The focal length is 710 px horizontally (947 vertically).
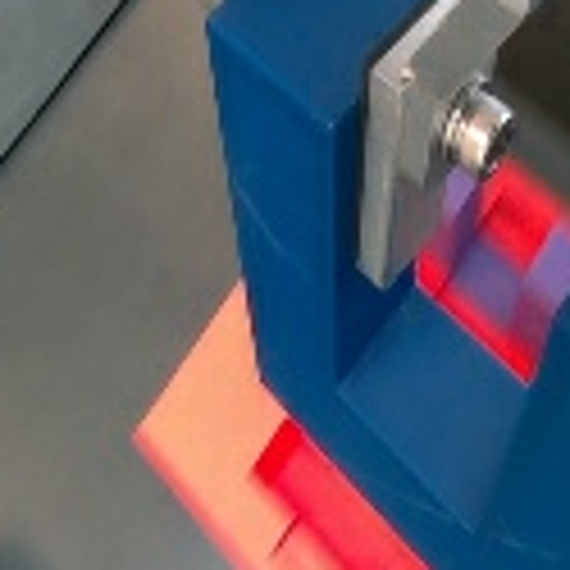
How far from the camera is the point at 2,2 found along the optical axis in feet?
1.722

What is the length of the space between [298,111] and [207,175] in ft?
1.315

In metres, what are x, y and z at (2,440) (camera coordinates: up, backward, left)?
(-0.079, -0.479, 0.192)

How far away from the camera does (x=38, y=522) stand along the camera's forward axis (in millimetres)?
459

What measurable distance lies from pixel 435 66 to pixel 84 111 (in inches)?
18.64

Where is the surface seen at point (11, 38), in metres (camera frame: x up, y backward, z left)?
(0.136, -0.530, 0.202)

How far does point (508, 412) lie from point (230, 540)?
0.254 metres

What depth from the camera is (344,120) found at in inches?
4.46

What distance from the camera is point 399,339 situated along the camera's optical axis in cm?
16.7

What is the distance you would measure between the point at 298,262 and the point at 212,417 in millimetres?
273

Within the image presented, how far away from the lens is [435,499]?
0.499 feet

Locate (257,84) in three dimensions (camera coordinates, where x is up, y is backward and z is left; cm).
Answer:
(2.5, -12.1, 0.5)

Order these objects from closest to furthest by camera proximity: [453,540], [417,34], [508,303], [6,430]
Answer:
1. [417,34]
2. [453,540]
3. [508,303]
4. [6,430]

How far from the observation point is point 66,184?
527 millimetres

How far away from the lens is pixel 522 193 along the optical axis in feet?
1.362

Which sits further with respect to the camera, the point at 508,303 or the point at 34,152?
the point at 34,152

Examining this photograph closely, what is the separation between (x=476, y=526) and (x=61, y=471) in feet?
1.229

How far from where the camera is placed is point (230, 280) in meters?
0.486

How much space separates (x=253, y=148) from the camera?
132mm

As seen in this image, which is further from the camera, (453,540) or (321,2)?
(453,540)

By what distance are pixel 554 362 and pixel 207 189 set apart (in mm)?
422

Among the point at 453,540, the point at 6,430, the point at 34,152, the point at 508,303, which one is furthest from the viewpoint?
the point at 34,152

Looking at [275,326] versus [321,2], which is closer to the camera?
[321,2]
